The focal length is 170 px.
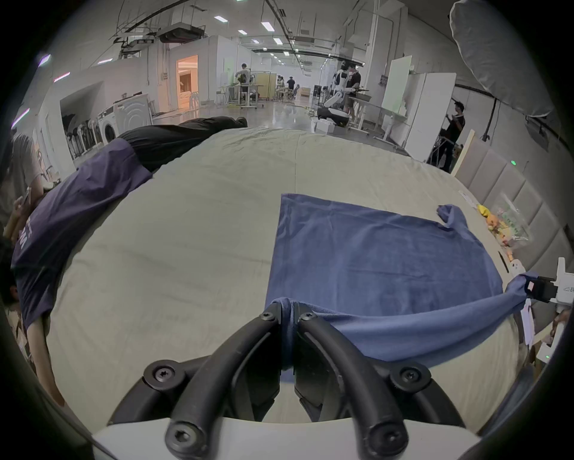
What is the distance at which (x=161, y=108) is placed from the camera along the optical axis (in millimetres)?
4090

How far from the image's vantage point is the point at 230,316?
0.585 feet

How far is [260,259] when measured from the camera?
23.9 centimetres

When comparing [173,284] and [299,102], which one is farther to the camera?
[299,102]

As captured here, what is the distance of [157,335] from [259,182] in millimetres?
348

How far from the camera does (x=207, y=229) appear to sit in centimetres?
26.8

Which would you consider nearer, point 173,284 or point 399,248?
point 173,284

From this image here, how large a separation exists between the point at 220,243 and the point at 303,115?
14.812ft

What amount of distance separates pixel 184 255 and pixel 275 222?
15.9 cm

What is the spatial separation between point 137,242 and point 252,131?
67.8cm

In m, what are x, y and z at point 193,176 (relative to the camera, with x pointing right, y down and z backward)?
(-0.244, -0.141, -0.385)

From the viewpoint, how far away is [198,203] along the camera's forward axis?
311 millimetres

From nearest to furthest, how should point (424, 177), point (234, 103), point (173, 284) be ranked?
1. point (173, 284)
2. point (424, 177)
3. point (234, 103)

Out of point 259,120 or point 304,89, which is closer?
point 259,120

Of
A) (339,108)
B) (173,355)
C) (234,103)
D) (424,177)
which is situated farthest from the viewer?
(234,103)

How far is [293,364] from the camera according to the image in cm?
8.4

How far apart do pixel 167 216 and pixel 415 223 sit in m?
0.546

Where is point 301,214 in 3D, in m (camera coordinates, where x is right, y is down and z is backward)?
(0.027, -0.030, -0.313)

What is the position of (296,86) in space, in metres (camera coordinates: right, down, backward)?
(0.320, -5.191, -4.713)

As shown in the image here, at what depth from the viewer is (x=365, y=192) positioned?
15.78 inches

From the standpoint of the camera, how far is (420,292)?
0.215m

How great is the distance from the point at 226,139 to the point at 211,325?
673 mm

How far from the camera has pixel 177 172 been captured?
15.66 inches
